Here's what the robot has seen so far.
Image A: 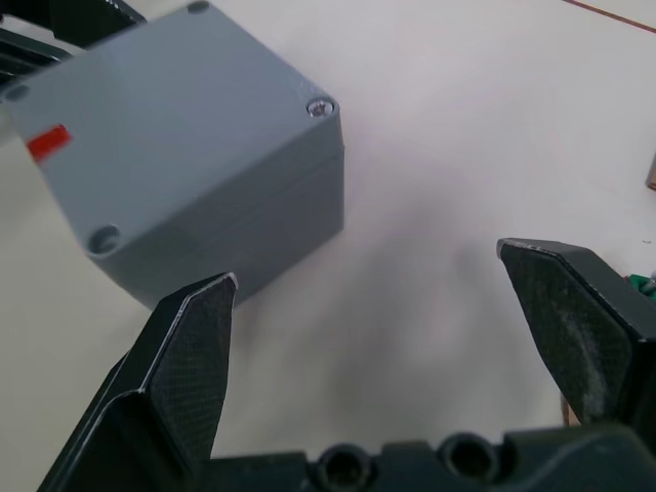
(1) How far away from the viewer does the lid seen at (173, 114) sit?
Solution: 4.1 in
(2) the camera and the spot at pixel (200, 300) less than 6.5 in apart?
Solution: Yep
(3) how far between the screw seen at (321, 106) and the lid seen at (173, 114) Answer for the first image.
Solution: 1.5 in
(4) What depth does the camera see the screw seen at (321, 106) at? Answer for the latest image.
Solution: 4.1 in
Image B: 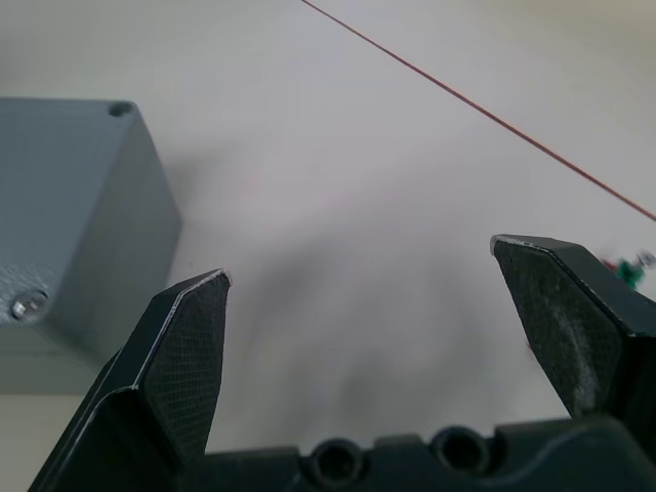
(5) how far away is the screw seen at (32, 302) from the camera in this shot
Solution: 3.5 in
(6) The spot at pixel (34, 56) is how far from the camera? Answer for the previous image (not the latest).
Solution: 5.7 in
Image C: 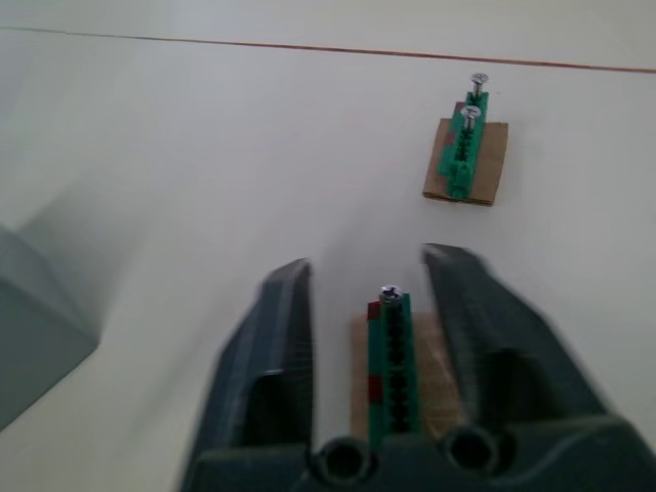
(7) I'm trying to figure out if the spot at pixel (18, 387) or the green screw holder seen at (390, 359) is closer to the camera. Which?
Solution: The green screw holder seen at (390, 359)
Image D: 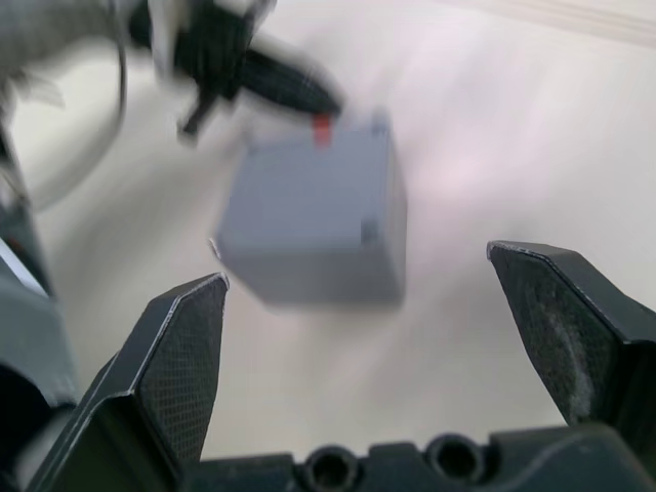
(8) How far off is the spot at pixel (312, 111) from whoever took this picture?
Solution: 10.3 in
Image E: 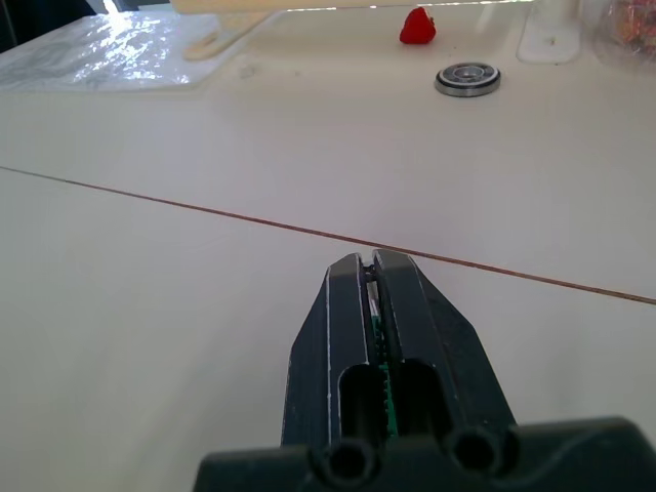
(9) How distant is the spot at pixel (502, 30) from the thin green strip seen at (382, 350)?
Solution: 15.6 in
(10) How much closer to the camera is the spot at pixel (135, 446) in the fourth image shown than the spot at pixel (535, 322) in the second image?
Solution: 0.9 in
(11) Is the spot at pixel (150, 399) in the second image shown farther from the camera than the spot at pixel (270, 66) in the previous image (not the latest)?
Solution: Nope
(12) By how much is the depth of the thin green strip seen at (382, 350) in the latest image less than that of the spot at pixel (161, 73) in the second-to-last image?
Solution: 6.8 in
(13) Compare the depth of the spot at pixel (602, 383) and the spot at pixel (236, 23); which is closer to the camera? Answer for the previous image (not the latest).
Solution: The spot at pixel (602, 383)
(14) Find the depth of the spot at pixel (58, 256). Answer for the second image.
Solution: 3.7 in
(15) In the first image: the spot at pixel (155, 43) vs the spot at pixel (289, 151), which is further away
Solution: The spot at pixel (155, 43)
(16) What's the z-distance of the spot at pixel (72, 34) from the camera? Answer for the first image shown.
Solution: 6.8 in
